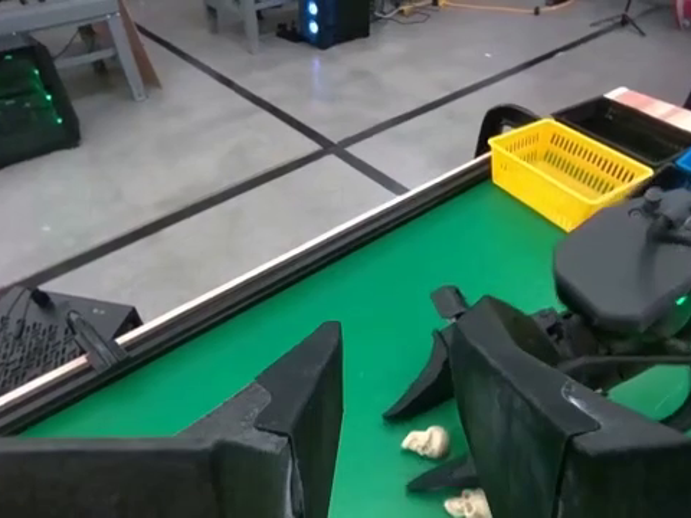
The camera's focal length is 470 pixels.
Operator: Please report the distance between the lens and the point at (x=575, y=114).
A: 0.329 m
B: 1.313 m
C: 0.658 m
D: 2.623 m
Robot: C
Operator: What depth would a depth sensor at the camera report for the point at (x=530, y=494)?
A: 0.035 m
B: 0.067 m
Robot: B
Operator: Identify the one closer to the camera: the point at (x=291, y=141) or the point at (x=559, y=151).
A: the point at (x=291, y=141)
B: the point at (x=559, y=151)
Robot: B
Operator: Estimate how far from the lens the point at (x=459, y=297) is.
A: 0.371 m
B: 0.534 m
Robot: A
Operator: Which object lies further away from the lens, the point at (x=98, y=196) or the point at (x=297, y=399)?
A: the point at (x=297, y=399)
B: the point at (x=98, y=196)
Robot: B
